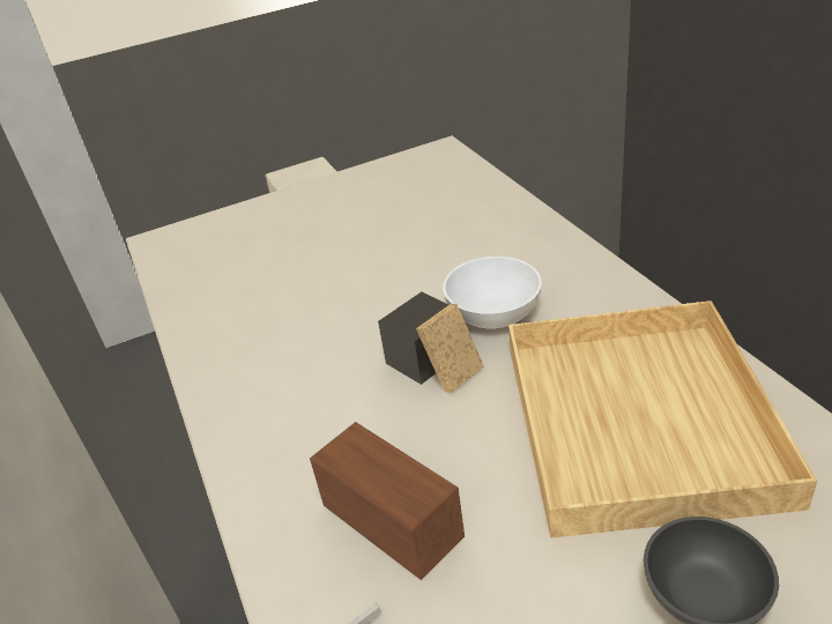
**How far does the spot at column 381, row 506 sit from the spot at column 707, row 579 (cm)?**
23.8

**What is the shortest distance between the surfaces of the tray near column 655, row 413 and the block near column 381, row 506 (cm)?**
6.6

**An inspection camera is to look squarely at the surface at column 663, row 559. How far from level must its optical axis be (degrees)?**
39

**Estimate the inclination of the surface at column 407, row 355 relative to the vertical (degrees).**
0

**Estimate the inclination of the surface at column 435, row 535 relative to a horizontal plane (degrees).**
90

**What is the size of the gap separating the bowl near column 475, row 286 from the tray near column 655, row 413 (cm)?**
1.4

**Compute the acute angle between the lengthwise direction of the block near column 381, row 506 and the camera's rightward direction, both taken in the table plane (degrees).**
43

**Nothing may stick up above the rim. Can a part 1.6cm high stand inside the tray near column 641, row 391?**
Yes.

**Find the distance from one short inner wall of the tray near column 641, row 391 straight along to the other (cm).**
22.0

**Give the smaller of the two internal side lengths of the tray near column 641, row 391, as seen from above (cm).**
19.1

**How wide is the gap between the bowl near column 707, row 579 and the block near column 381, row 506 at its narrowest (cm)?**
13.4

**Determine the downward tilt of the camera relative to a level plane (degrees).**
37

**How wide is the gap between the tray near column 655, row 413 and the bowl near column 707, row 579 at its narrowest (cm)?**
1.7

